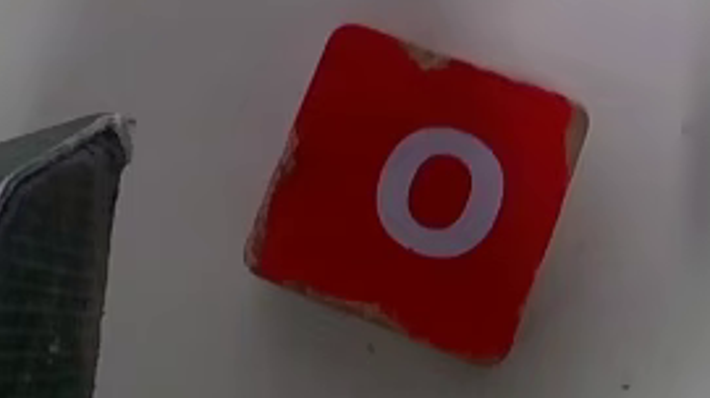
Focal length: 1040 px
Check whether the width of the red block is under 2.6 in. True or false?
True.
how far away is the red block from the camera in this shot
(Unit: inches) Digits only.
4.4
